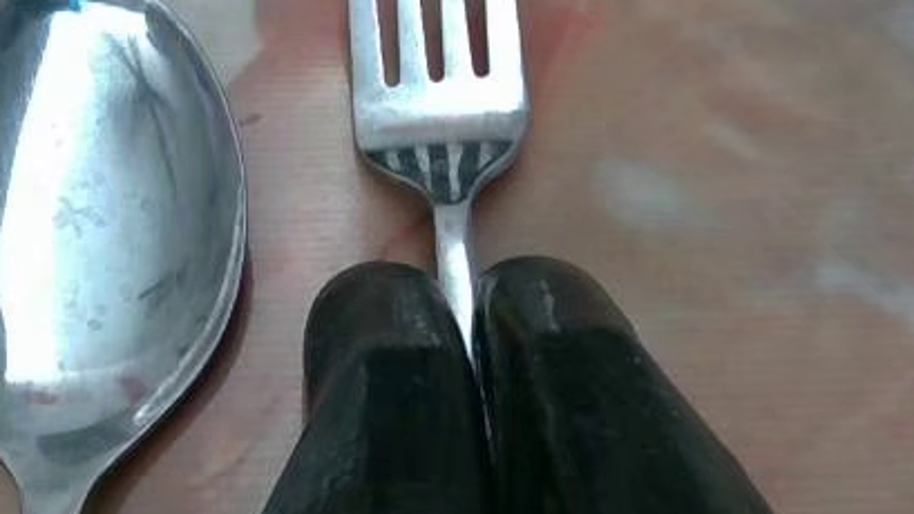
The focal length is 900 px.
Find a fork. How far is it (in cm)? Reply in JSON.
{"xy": [441, 135], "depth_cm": 12.7}
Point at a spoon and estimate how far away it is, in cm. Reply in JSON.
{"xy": [68, 229], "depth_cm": 10.1}
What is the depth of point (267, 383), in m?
0.108
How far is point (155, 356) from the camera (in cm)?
10.0
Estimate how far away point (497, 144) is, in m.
0.127
